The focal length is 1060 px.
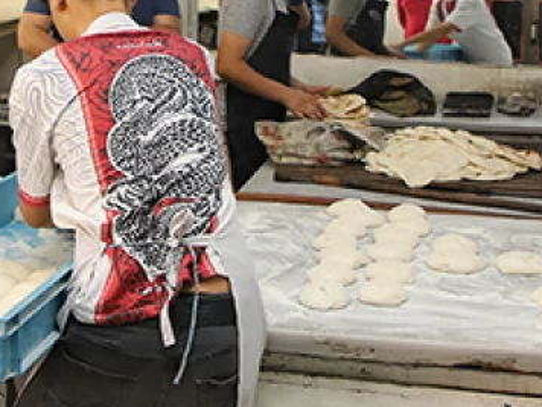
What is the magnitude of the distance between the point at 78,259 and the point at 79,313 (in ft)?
0.34

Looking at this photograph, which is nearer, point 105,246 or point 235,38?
point 105,246

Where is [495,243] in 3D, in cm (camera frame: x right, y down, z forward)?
(64, 11, 310)

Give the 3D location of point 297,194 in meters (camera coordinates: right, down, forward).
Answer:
(0.09, -0.04, 3.82)

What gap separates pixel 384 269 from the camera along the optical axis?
9.07 feet

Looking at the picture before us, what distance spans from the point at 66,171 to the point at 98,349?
35 cm

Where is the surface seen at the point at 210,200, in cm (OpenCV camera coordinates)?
(-12, -1, 211)

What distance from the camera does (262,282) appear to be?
8.93ft

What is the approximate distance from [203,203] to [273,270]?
761mm

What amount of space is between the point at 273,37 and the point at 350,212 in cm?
156

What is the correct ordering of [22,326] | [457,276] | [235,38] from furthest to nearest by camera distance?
[235,38]
[457,276]
[22,326]

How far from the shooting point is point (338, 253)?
9.56ft

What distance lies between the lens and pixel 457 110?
5.34 meters

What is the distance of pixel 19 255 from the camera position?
2.65 metres

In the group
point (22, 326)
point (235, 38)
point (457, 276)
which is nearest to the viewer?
point (22, 326)

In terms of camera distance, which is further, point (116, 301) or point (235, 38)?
point (235, 38)

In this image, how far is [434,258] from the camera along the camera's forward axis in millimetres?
2870

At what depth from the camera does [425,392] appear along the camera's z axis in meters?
2.38

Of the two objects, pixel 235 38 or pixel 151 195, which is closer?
pixel 151 195

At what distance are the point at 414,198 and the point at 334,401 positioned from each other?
1.56 metres

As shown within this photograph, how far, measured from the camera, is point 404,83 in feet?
17.9

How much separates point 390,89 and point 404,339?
3213mm

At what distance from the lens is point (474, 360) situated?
236 cm
